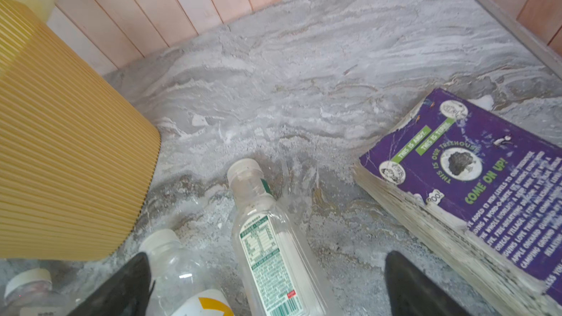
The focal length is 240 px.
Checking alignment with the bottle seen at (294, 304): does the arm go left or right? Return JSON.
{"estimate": "right"}

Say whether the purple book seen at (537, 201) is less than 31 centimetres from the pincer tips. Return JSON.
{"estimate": true}

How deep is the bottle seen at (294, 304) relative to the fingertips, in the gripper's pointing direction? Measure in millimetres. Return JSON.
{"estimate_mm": 35}

